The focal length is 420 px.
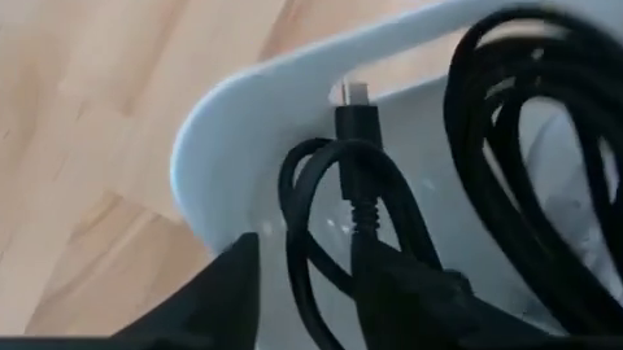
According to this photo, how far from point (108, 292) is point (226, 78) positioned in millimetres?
104

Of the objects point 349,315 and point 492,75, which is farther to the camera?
point 349,315

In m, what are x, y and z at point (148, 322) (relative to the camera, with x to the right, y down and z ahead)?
(-0.024, 0.022, 0.059)

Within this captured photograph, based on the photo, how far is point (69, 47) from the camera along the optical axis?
0.20 m

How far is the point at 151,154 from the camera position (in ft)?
0.58

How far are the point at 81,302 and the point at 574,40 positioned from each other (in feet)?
0.63

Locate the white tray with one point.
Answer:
(249, 110)

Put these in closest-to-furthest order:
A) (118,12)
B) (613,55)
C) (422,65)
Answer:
(613,55) → (422,65) → (118,12)

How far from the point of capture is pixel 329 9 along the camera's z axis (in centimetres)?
18.3

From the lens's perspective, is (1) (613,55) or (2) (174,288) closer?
(1) (613,55)

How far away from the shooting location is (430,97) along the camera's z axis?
0.532ft

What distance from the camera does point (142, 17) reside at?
19.5cm

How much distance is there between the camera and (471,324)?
0.06m

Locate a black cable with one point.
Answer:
[358, 218]

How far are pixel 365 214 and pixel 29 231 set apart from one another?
15.7 cm

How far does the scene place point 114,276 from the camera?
0.550 ft

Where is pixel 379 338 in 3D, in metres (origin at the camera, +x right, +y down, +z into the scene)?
(0.014, 0.034, 0.088)

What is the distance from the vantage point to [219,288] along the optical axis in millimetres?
71

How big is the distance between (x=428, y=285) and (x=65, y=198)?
166 mm
